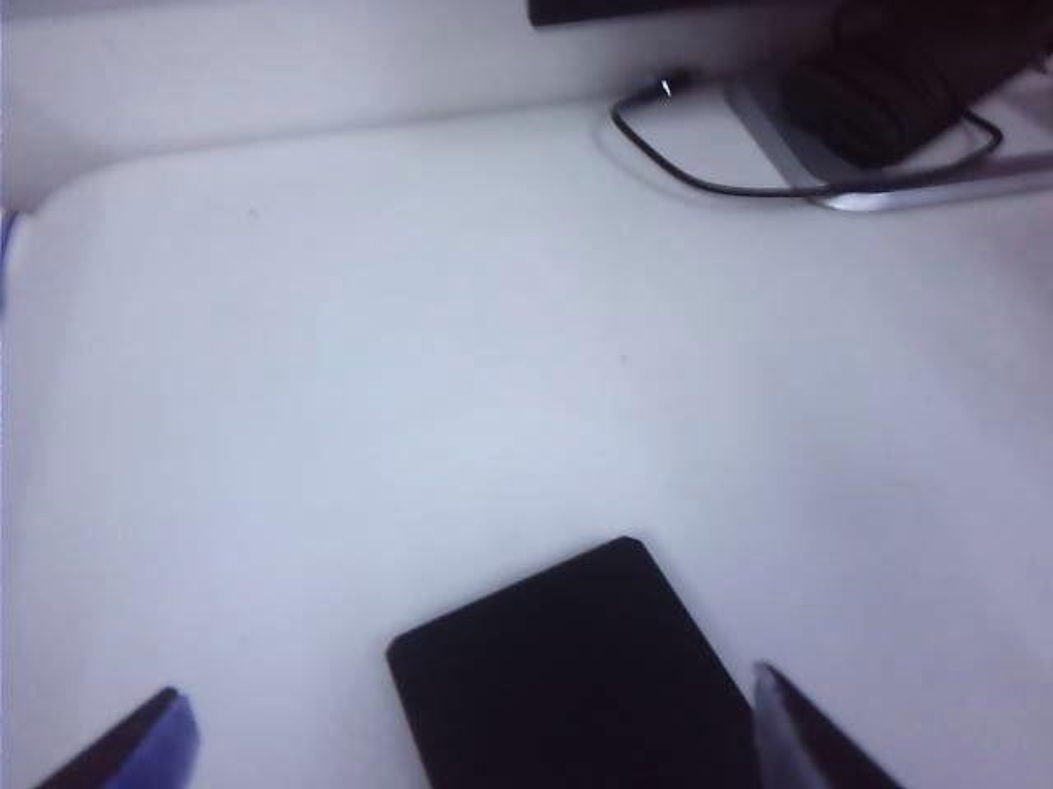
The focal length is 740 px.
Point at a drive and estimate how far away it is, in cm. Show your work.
Position in the image: (568, 684)
Edges: (420, 759), (714, 654)
Span in the image = sqrt((714 - 420)^2 + (759 - 654)^2) = 312 px
True span ≈ 8.2 cm
Depth = focal length * true span / span in the image = 740 * 8.2 / 312 = 19.4 cm
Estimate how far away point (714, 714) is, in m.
0.193
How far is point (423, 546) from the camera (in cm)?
23.8
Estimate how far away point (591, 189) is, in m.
0.369
